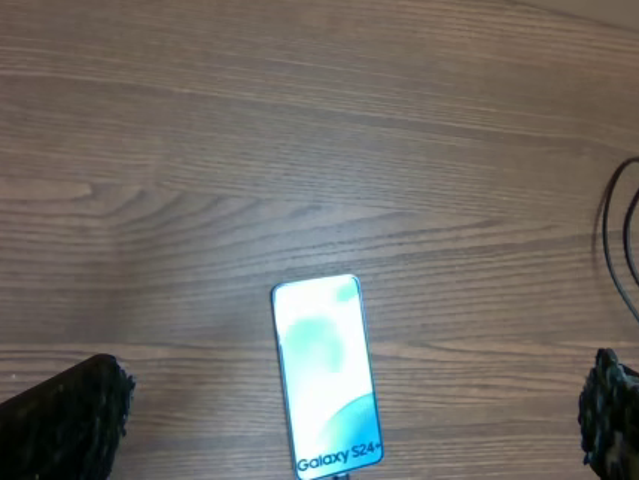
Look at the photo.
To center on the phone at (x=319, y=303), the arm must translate left.
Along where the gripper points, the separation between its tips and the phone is two hundred sixty-six millimetres.
